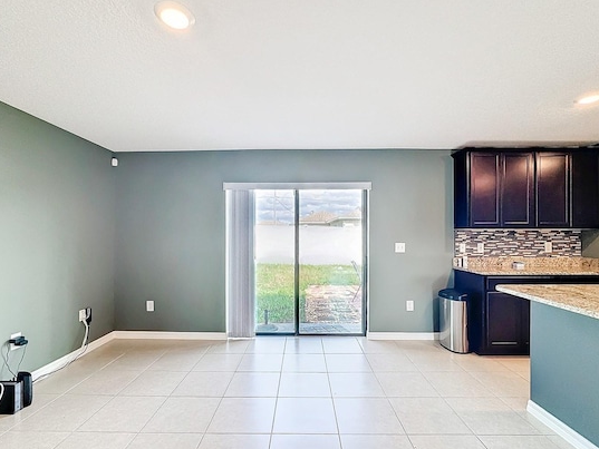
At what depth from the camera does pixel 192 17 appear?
160 cm

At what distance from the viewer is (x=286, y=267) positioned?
4126 mm

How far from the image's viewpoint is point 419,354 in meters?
3.43

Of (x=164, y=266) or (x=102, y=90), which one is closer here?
(x=102, y=90)

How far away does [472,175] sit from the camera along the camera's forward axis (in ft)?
12.2

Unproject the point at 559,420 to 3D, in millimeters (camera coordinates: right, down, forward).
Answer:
(1668, 1263, 2055)

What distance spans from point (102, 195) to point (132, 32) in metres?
2.64

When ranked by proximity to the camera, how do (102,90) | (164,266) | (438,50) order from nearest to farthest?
(438,50) < (102,90) < (164,266)

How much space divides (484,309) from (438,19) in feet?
9.37

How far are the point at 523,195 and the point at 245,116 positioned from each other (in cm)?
317

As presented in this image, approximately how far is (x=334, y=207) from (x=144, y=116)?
2.32 meters

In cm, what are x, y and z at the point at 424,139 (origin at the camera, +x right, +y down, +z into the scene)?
(136, -91, 360)

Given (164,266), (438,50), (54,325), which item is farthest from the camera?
(164,266)

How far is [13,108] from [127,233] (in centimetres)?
174

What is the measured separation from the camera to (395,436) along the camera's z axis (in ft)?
6.59

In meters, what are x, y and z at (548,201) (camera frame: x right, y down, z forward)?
(2.80, -0.26, 3.72)

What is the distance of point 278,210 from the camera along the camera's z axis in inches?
164

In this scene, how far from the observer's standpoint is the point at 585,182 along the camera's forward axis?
3.71m

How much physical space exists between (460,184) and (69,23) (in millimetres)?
3797

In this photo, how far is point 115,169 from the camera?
406 cm

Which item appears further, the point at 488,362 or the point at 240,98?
the point at 488,362

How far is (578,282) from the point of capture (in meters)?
3.35
